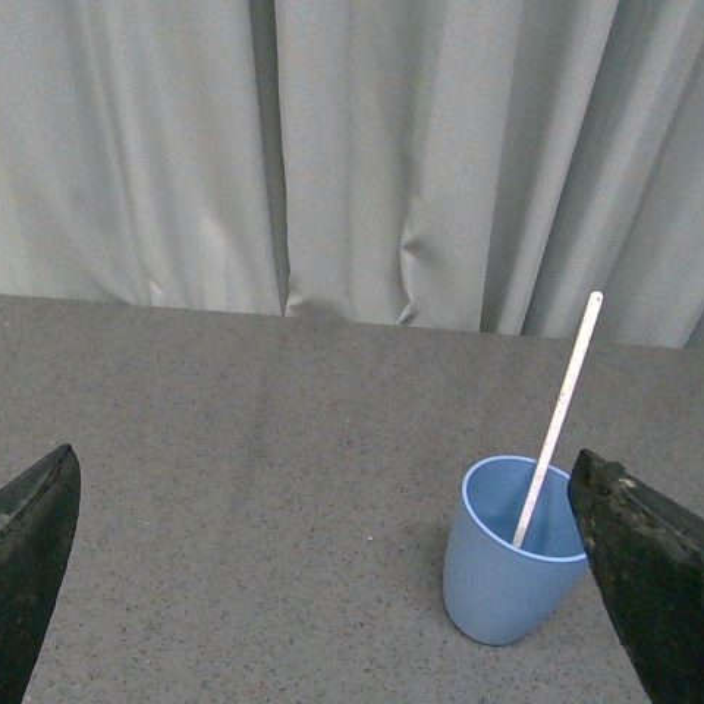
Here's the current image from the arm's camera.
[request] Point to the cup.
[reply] (505, 563)
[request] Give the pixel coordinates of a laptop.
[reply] not in the image
